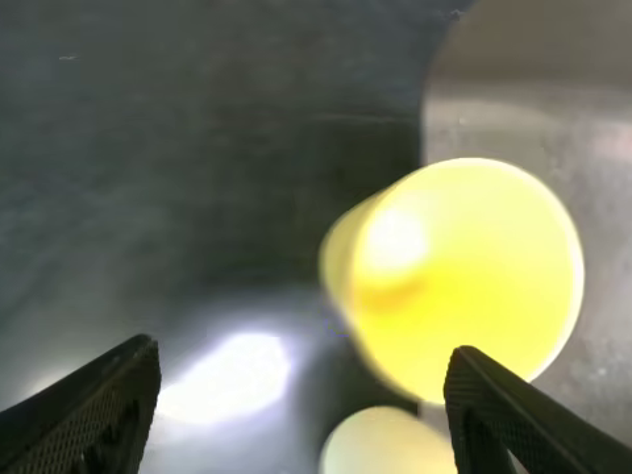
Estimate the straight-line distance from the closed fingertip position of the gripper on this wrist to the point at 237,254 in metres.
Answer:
0.12

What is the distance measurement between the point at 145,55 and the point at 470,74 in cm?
17.2

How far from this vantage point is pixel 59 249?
0.605ft

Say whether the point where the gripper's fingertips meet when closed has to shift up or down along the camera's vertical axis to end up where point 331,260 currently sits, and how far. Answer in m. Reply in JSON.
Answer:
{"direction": "up", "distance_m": 0.025}

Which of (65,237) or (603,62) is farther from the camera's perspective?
(603,62)

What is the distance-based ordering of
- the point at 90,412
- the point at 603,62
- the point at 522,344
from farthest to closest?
1. the point at 603,62
2. the point at 522,344
3. the point at 90,412

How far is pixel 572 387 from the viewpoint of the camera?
25.0cm

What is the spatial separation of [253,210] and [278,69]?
0.237 feet

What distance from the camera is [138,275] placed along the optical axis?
19.3 centimetres

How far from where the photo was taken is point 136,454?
0.09 m

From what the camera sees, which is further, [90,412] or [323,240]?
[323,240]

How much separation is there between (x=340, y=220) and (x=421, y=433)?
0.361ft

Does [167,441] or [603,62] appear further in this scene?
[603,62]

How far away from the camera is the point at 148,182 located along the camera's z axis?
0.641 feet

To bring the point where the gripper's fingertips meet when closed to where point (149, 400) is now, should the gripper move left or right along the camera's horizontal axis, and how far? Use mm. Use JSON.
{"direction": "left", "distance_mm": 31}

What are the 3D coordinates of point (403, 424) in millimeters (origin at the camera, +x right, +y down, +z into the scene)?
(42, 91, 210)

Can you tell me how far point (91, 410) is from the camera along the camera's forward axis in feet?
0.23

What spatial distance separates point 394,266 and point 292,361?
0.07 metres

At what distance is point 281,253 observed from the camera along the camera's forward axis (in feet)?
0.69

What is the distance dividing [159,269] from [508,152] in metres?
0.20

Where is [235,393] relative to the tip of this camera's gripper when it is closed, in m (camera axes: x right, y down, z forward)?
(-0.032, 0.039, 0.106)

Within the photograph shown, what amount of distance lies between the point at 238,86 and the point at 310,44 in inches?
1.71

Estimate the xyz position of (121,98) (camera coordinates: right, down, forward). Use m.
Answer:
(-0.091, -0.065, 0.194)

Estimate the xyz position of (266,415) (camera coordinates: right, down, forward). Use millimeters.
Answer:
(-24, 87, 206)

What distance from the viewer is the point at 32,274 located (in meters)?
0.18

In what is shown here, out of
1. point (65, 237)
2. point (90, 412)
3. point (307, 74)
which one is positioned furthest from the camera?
point (307, 74)

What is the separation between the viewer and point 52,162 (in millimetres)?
185
